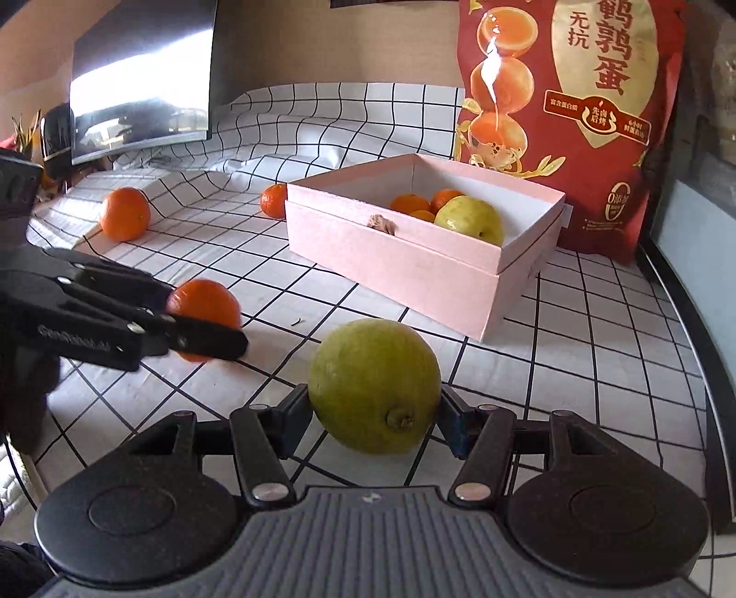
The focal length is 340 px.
Looking through the camera, the yellow-green round fruit seen at (x=468, y=221) is about 0.27 m away.
Of the two, the red printed snack bag seen at (x=574, y=115) and the large yellow-green citrus-like fruit seen at (x=373, y=387), the one nearest the camera is the large yellow-green citrus-like fruit.
The estimated depth of point (x=155, y=381) from the camera is 0.19 m.
In camera coordinates, point (x=568, y=213) has a depth of 0.32 m.
From where the picture was taken, point (x=660, y=356) is about 0.21 m away.
Measured from the camera, point (x=390, y=273) is 0.25 m away.
